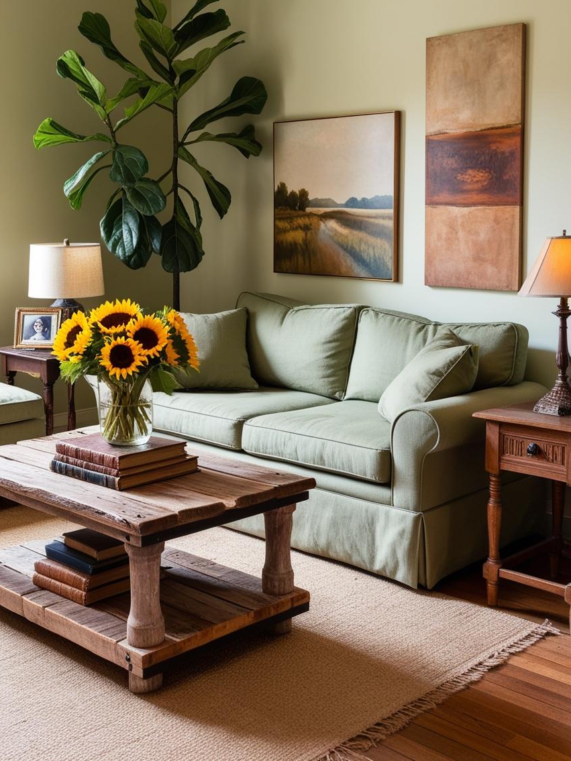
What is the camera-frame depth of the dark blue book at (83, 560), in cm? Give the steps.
Opposite edges: (44, 548), (128, 563)
Real size parallel to the image plane ~ 26.6 cm
Size in the image = sqrt((128 - 44)**2 + (563 - 548)**2) = 85 px
Focal length ~ 900 px
Distance from the camera = focal length * real size / size in the image = 900 * 26.6 / 85 = 281.6 cm
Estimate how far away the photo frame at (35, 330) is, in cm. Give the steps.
Opposite edges: (15, 324), (60, 324)
Real size parallel to the image plane ~ 23.4 cm
Size in the image = 60 - 15 = 45 px
Distance from the camera = focal length * real size / size in the image = 900 * 23.4 / 45 = 468.0 cm
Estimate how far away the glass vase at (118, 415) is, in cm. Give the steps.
Opposite edges: (120, 383), (120, 446)
Real size parallel to the image plane ~ 19.5 cm
Size in the image = 446 - 383 = 63 px
Distance from the camera = focal length * real size / size in the image = 900 * 19.5 / 63 = 278.6 cm
